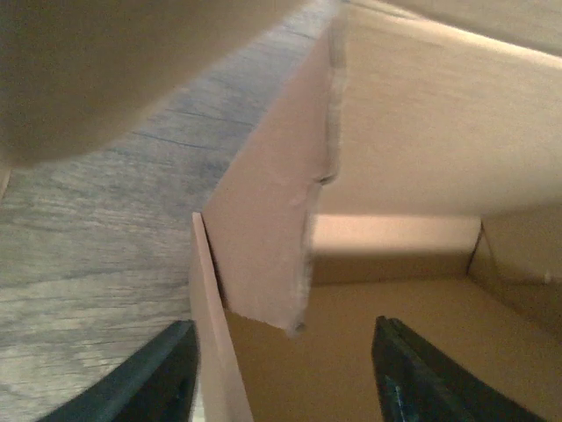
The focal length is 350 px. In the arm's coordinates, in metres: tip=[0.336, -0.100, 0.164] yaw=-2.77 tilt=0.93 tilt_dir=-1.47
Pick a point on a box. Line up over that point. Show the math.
Box: at (405, 224)
Going straight down, the gripper lands at: (209, 363)
Offset right in the image: about 0.132 m
Offset up in the image: about 0.097 m
Image right, in the arm's axes = (cos(yaw), sin(yaw)) = (cos(-2.77), sin(-2.77)) = (-0.932, -0.363)
Image up, in the arm's axes = (-sin(yaw), cos(yaw)) = (0.363, -0.932)
Move = offset right * image right + offset up * image up = 0.132 * (-0.932, -0.363) + 0.097 * (0.363, -0.932) = (-0.088, -0.138) m
New position = tip + move = (0.336, -0.100) + (-0.088, -0.138) = (0.248, -0.238) m
Distance to move = sqrt((-0.088)^2 + (-0.138)^2) = 0.164 m
Lined up to begin with (within 0.02 m)? 0.164 >= 0.02, so no
